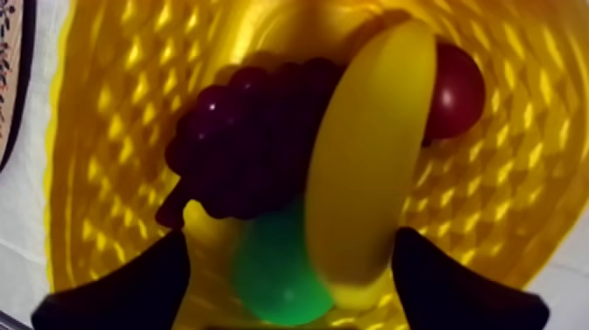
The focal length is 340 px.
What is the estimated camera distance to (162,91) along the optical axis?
12.9 centimetres

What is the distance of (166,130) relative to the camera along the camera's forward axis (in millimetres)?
149

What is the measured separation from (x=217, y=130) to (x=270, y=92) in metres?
0.026

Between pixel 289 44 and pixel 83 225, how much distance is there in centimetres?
12.4

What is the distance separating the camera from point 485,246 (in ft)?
0.473

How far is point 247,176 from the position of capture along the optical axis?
0.442 feet

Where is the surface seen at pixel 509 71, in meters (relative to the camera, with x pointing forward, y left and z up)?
(0.132, -0.095, 0.044)

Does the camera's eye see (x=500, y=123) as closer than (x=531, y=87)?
No

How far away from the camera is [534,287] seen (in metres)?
0.265

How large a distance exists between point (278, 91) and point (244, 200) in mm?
46

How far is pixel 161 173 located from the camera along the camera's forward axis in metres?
0.163

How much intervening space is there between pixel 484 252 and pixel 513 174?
1.56 inches

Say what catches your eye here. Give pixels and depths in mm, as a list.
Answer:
- small red fruit (456, 88): 137 mm
- banana (372, 167): 100 mm
- green pear (276, 272): 149 mm

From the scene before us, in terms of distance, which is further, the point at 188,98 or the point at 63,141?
the point at 188,98

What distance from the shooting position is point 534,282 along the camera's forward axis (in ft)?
0.858

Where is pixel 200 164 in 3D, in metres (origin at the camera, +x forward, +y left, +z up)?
(0.137, 0.043, 0.001)

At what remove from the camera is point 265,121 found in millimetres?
134

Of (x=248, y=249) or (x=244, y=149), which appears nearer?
(x=244, y=149)
